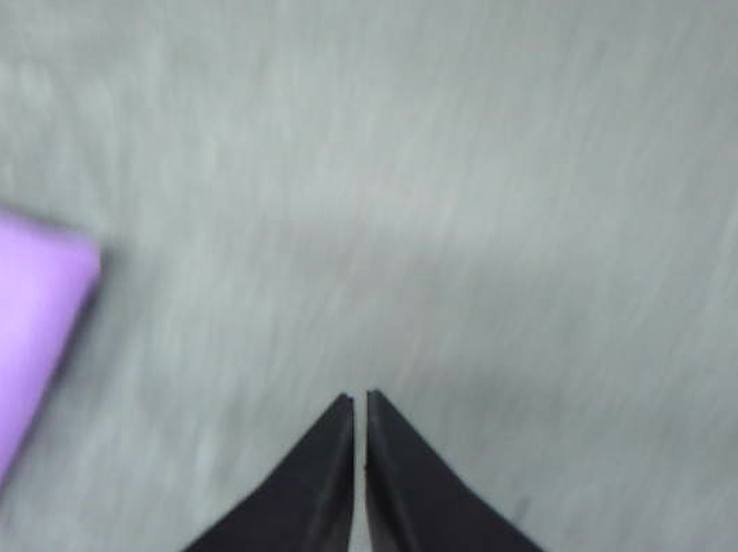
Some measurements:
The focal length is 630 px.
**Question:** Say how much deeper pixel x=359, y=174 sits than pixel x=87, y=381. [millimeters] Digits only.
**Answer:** 46

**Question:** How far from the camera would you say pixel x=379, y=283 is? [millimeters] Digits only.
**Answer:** 312

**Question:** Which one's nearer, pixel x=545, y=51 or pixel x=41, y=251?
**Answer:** pixel x=41, y=251

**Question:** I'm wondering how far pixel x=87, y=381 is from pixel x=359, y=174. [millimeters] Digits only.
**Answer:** 169

